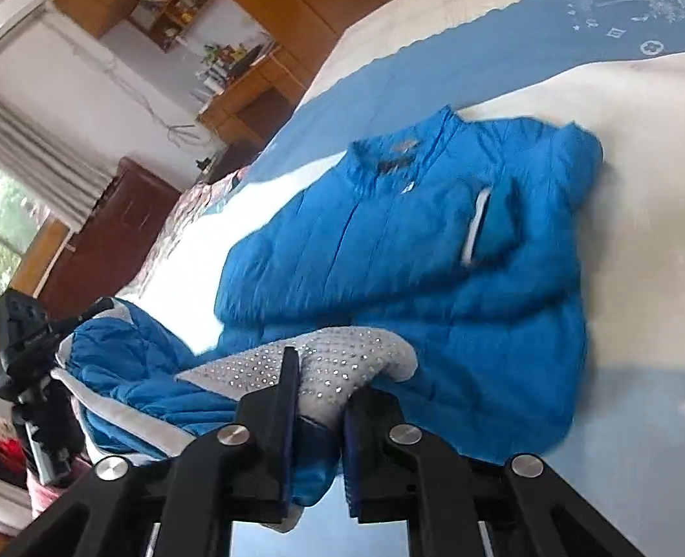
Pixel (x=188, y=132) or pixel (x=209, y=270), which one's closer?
Pixel (x=209, y=270).
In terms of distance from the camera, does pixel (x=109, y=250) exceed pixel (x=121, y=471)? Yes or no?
Yes
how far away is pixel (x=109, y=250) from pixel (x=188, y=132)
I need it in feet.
That's roughly 3.8 feet.
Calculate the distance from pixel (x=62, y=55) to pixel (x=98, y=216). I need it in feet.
~4.5 feet
